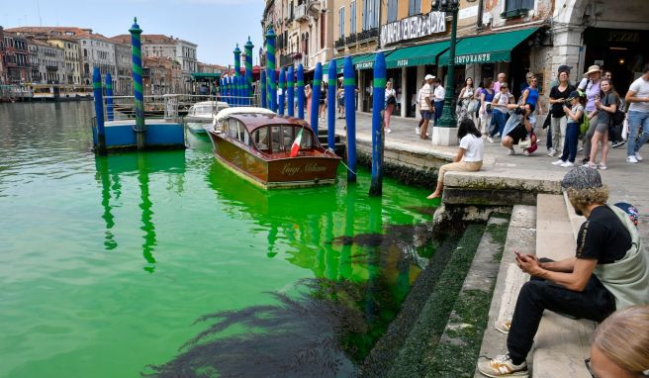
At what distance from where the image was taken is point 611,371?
1.74m

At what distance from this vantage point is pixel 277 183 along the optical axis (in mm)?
10977

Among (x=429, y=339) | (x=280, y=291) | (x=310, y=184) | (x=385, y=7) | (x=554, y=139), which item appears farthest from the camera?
(x=385, y=7)

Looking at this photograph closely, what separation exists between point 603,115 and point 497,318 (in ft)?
18.2

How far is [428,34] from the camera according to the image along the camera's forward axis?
18469 mm

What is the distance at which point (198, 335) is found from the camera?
15.9 ft

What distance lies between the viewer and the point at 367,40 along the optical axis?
947 inches

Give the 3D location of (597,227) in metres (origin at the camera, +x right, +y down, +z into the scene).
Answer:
(1.44, 0.20, 2.74)

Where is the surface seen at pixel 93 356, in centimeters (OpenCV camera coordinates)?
(-203, 147, 455)

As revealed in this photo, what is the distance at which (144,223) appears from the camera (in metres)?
8.77

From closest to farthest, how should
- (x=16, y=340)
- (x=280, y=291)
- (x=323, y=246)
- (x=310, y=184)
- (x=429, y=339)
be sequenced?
1. (x=429, y=339)
2. (x=16, y=340)
3. (x=280, y=291)
4. (x=323, y=246)
5. (x=310, y=184)

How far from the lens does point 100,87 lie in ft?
50.5

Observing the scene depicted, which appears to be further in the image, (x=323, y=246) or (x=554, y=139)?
(x=554, y=139)

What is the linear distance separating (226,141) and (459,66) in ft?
29.1

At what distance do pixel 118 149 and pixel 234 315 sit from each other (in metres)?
12.5

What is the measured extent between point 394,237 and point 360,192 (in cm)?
334

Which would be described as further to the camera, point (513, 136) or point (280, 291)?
point (513, 136)

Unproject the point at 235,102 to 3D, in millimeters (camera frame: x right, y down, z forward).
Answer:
(-5086, -4972, 29812)

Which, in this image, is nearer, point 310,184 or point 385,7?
point 310,184

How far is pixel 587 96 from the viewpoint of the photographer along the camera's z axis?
8445 millimetres

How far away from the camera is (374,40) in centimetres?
2328

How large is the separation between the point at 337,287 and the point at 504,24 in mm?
11426

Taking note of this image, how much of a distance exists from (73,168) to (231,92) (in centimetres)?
1894
